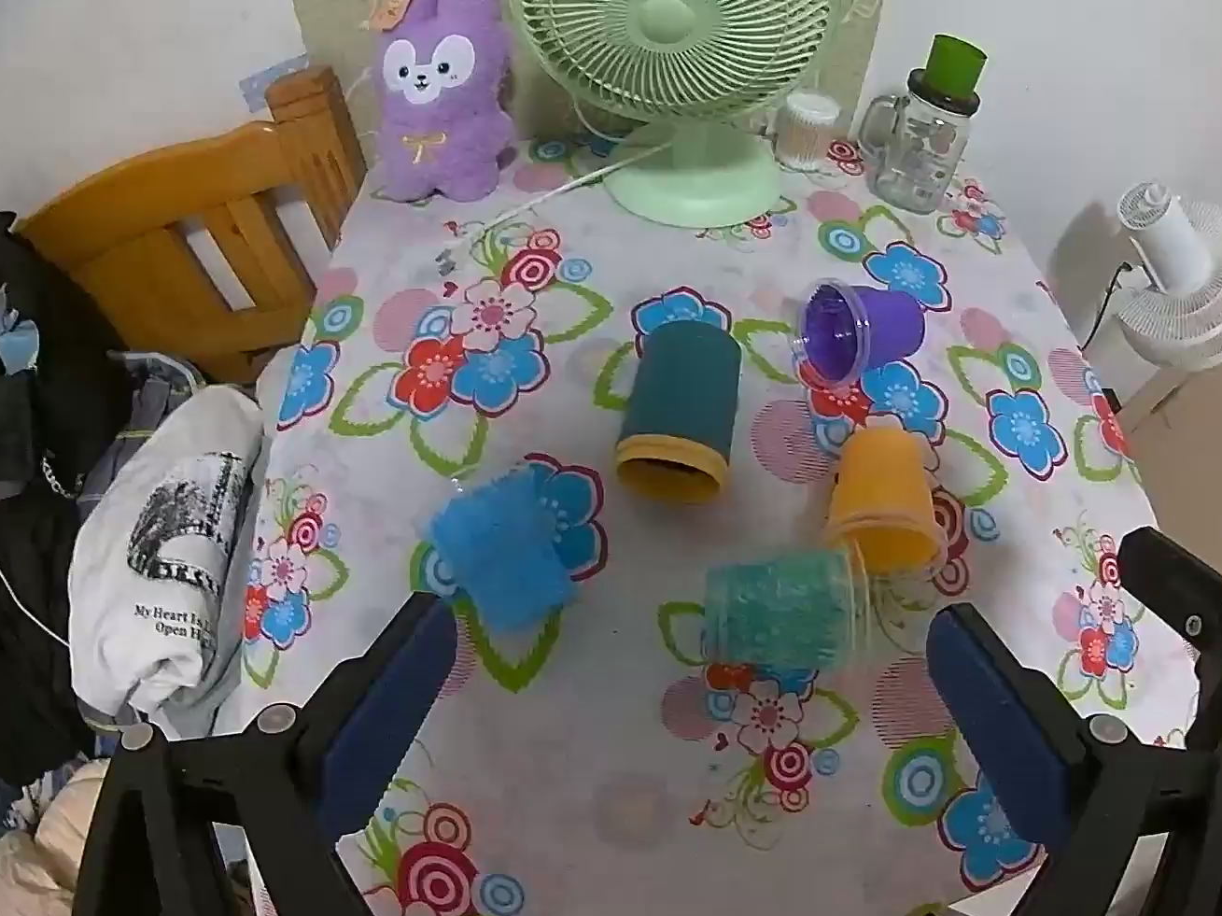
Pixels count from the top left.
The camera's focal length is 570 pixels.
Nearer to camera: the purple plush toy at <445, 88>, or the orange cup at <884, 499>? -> orange cup
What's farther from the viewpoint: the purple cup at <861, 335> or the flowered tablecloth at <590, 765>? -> purple cup
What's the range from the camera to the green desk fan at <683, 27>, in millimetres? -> 290
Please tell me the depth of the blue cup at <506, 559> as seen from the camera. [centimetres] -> 28.1
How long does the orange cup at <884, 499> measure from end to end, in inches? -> 3.6
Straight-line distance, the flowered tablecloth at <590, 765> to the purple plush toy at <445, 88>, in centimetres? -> 52.8
